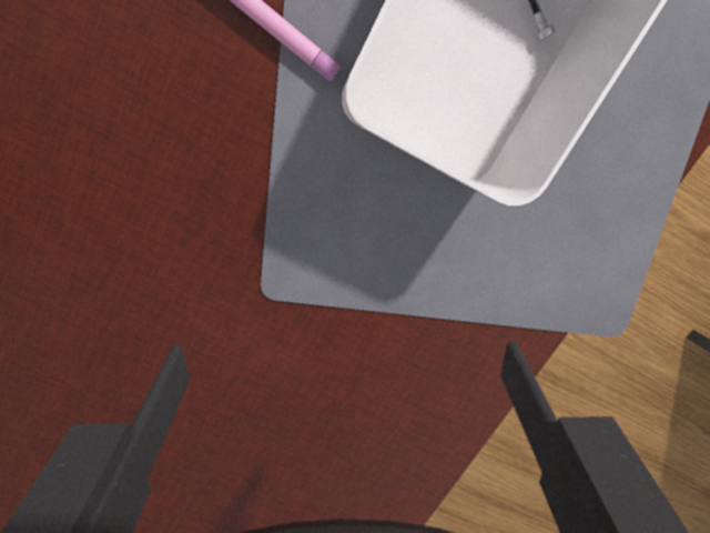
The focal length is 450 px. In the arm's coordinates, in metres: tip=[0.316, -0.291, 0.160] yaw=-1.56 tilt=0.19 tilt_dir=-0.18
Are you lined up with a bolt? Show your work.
Bolt: pixel (540, 21)
Going straight down, the gripper lands at: (338, 241)
Offset right in the image: about 0.115 m
Offset up in the image: about 0.129 m
Image right, in the arm's axes = (cos(yaw), sin(yaw)) = (cos(-1.56), sin(-1.56)) = (0.011, -1.000)
Image up, in the arm's axes = (-sin(yaw), cos(yaw)) = (1.000, 0.011)
Move = offset right * image right + offset up * image up = 0.115 * (0.011, -1.000) + 0.129 * (1.000, 0.011) = (0.130, -0.114) m
Target = tip + move = (0.316, -0.291) + (0.130, -0.114) = (0.446, -0.405) m
Distance to move = sqrt(0.130^2 + (-0.114)^2) = 0.173 m
Lined up (within 0.02 m)? 0.173 >= 0.02, so no
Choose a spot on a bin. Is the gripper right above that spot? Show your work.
Bin: pixel (492, 83)
Going straight down, the gripper lands at: (338, 241)
Offset right in the image: about 0.093 m
Offset up in the image: about 0.096 m
Image right, in the arm's axes = (cos(yaw), sin(yaw)) = (cos(-1.56), sin(-1.56)) = (0.011, -1.000)
Image up, in the arm's axes = (-sin(yaw), cos(yaw)) = (1.000, 0.011)
Move = offset right * image right + offset up * image up = 0.093 * (0.011, -1.000) + 0.096 * (1.000, 0.011) = (0.097, -0.092) m
Target = tip + move = (0.316, -0.291) + (0.097, -0.092) = (0.413, -0.383) m
Distance to move = sqrt(0.097^2 + (-0.092)^2) = 0.134 m
Lined up (within 0.02 m)? 0.134 >= 0.02, so no
